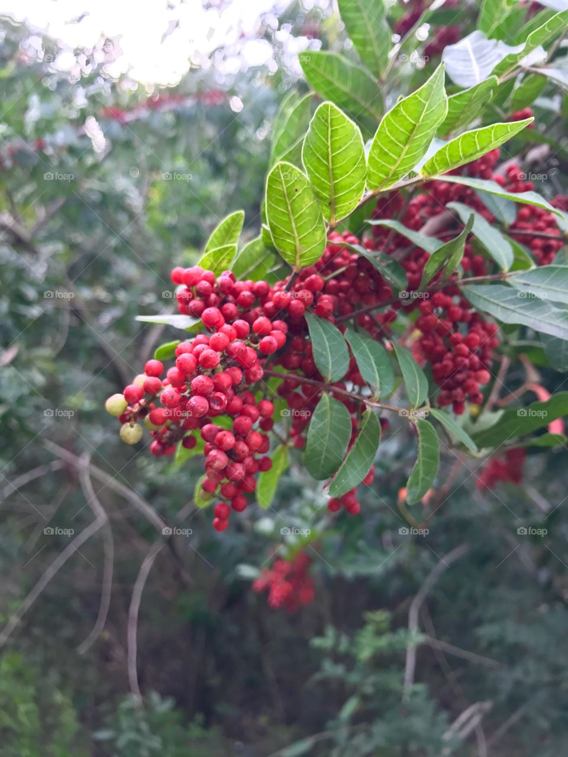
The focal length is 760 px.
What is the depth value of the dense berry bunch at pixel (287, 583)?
Approximately 47.3 cm
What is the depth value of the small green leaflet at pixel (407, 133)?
Approximately 24.3 cm
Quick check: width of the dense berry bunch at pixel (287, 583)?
Approximately 3.6 cm
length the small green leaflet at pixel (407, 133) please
Approximately 4.5 cm
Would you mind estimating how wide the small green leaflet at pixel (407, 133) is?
Approximately 1.7 cm
